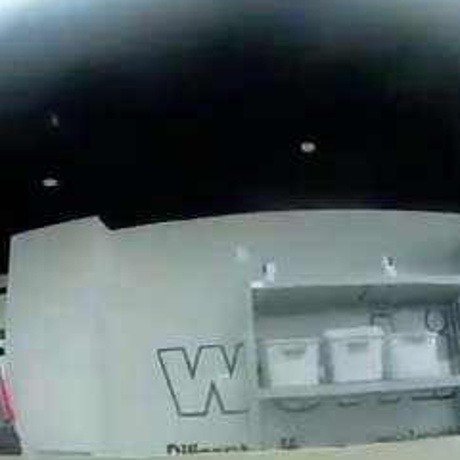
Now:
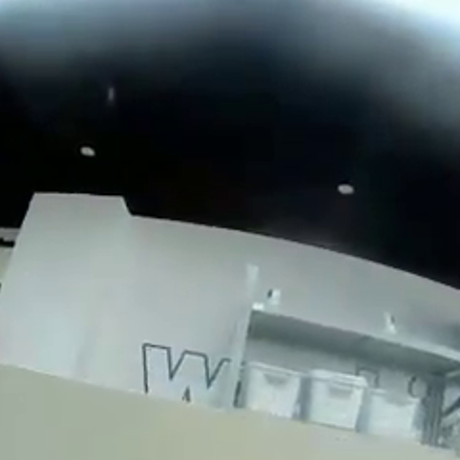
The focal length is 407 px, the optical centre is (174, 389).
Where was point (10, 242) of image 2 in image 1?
[2, 289]
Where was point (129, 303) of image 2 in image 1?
[133, 316]
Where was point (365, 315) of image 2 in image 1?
[363, 264]
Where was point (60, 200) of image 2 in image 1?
[38, 236]
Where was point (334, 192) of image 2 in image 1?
[298, 153]
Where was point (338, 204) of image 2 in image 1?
[305, 163]
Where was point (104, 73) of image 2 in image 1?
[41, 104]
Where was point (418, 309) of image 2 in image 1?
[413, 244]
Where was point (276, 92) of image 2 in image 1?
[213, 73]
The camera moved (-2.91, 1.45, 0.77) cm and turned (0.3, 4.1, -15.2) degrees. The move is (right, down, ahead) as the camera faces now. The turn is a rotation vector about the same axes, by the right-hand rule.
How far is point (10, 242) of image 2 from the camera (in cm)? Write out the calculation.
Same point in image 1: (2, 289)
Lens distortion: too large to triangulate
Estimated depth ≈ 331.1 cm
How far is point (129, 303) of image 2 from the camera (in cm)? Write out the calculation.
Same point in image 1: (133, 316)
Lens distortion: small
Without the rotation = (133, 316) rotated by (-0.3, -4.1, 15.2) degrees = (124, 305)
Disparity in x = 124 − 129 = -5 px, too small to triangulate
Estimated depth ≈ 265.8 cm
